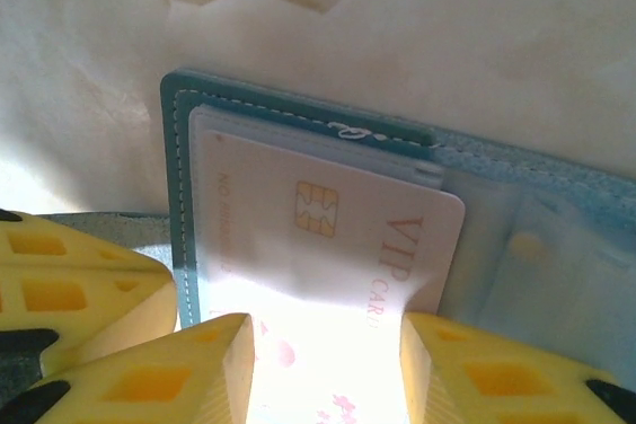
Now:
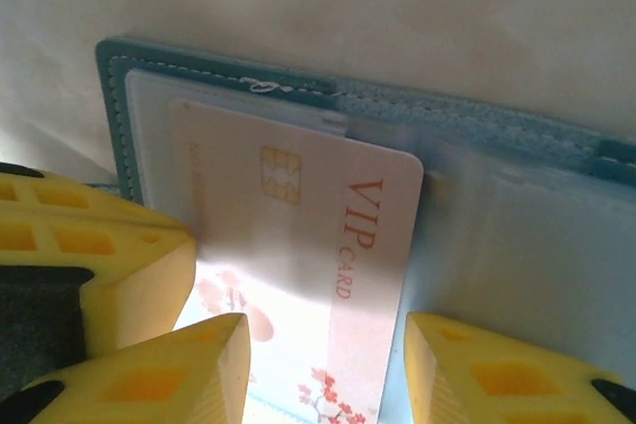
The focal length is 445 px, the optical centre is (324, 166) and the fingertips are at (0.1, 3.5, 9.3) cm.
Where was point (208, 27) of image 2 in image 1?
[273, 62]
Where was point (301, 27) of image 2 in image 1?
[378, 68]
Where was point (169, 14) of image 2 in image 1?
[231, 46]
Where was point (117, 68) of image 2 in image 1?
[183, 101]
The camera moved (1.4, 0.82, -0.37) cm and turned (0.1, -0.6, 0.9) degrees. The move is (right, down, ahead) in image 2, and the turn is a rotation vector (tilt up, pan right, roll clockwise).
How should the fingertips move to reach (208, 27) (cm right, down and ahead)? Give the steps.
Match in image 1: (273, 62)
Lens distortion: small
With the camera's turn undone = (273, 62) rotated by (-0.1, 0.6, -0.9) degrees = (276, 64)
Parallax in x = 276 − 208 = 68 px
Pixels from centre = 276 − 324 = -48 px
Depth = (focal length × move right − pixels from centre × move ahead) / parallax = (445 × 1.4 − (-48) × (-0.37)) / 68 = (623 − 17.76) / 68 = 605.24 / 68 = 8.9 cm
Right of the camera = (x − centre x) × depth / focal length = (208 − 324) × 8.9 / 445 = -2.3 cm
Down from the camera = (y − centre y) × depth / focal length = (27 − 166) × 8.9 / 445 = -2.8 cm
Offset = (right, down, depth) − fingertips = (-2.3, -2.8, 8.9) − (0.1, 3.5, 9.3) = (-2.4, -6.3, -0.4) cm
Would the fingertips close on that exact spot? no
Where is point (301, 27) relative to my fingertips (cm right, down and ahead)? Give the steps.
Match in image 1: (378, 68)
Lens distortion: small
With the camera's turn undone = (378, 68) rotated by (-0.1, 0.6, -0.9) degrees = (381, 68)
Parallax in x = 381 − 301 = 80 px
Pixels from centre = 381 − 324 = 57 px
Depth = (focal length × move right − pixels from centre × move ahead) / parallax = (445 × 1.4 − 57 × (-0.37)) / 80 = (623 − (-21.09)) / 80 = 644.09 / 80 = 8.1 cm
Right of the camera = (x − centre x) × depth / focal length = (301 − 324) × 8.1 / 445 = -0.4 cm
Down from the camera = (y − centre y) × depth / focal length = (27 − 166) × 8.1 / 445 = -2.5 cm
Offset = (right, down, depth) − fingertips = (-0.4, -2.5, 8.1) − (0.1, 3.5, 9.3) = (-0.5, -6.0, -1.2) cm
Would the fingertips close on that exact spot? no
